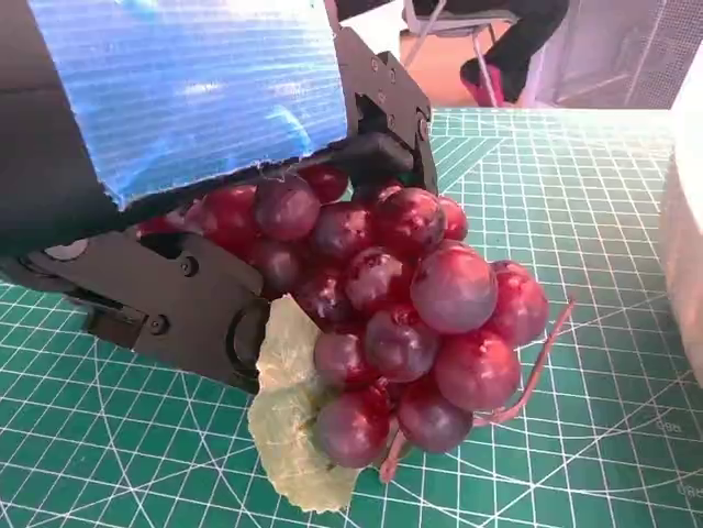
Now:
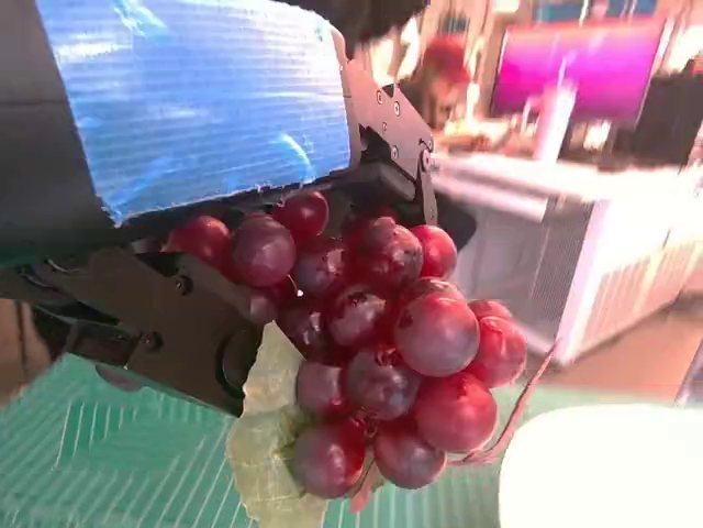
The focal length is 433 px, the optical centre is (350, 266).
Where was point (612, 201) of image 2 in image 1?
out of view
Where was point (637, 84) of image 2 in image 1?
out of view
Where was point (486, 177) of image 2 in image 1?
out of view
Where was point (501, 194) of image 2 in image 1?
out of view
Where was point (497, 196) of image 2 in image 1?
out of view
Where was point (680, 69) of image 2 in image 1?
out of view
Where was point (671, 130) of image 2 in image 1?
out of view
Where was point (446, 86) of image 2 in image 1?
out of view
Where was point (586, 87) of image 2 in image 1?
out of view
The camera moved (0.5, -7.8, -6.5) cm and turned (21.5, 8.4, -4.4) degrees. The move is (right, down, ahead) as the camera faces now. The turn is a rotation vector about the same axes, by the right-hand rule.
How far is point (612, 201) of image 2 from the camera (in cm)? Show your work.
Same point in image 1: out of view, so can't triangulate
Depth ≈ 170.2 cm
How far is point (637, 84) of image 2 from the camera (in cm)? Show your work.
Same point in image 1: out of view, so can't triangulate
Depth ≈ 196.4 cm
